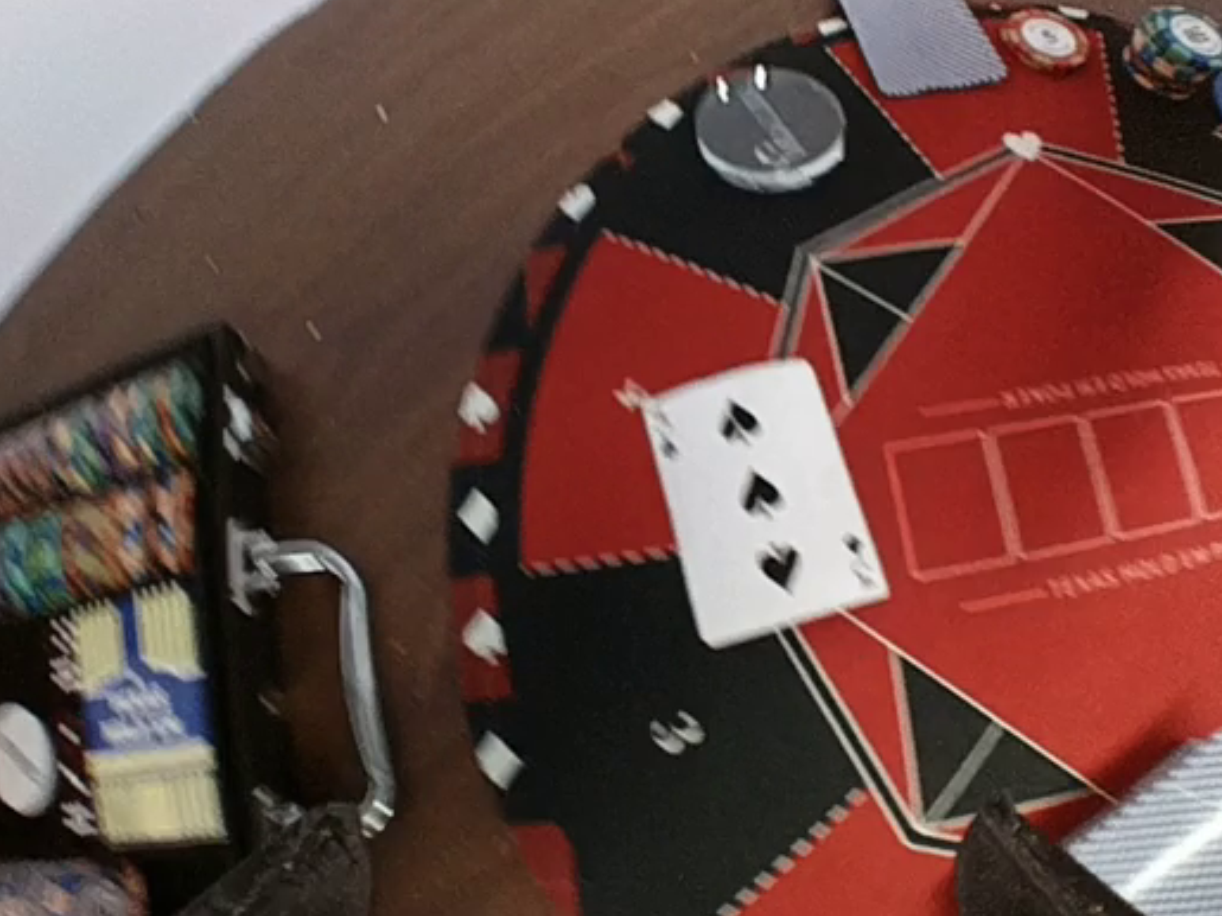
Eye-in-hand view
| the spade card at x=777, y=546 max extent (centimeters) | 8.6 |
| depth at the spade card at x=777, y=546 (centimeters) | 24.9 |
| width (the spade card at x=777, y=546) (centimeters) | 5.9 |
